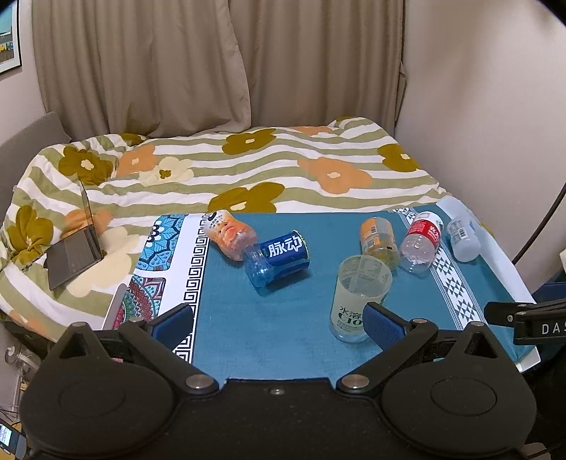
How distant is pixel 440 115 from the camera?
0.985m

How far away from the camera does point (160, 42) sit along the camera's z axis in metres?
0.987

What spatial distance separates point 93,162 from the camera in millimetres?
1046

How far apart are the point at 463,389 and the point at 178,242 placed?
0.481 metres

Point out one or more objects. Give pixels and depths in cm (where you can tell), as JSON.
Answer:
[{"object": "soft striped floral quilt", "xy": [248, 166], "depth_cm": 102.7}, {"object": "blue-labelled clear bottle", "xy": [278, 257]}, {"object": "teal woven tablecloth", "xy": [283, 318], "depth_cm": 35.7}]

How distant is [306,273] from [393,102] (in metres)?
1.406

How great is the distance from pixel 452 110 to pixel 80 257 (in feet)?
5.218

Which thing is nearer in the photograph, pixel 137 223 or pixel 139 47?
pixel 137 223

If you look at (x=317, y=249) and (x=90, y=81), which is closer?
(x=317, y=249)

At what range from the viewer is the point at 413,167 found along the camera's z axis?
3.299 feet

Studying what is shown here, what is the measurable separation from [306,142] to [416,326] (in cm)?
121.2

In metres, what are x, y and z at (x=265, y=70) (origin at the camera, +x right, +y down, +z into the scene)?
(-0.066, -0.975, 1.240)

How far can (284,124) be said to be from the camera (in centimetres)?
147.5

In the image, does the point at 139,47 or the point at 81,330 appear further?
the point at 139,47

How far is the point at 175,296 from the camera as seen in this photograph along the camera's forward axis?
0.382 m

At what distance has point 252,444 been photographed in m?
0.041

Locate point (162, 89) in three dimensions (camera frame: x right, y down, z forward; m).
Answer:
(-0.653, -0.879, 1.199)

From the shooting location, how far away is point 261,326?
349 millimetres
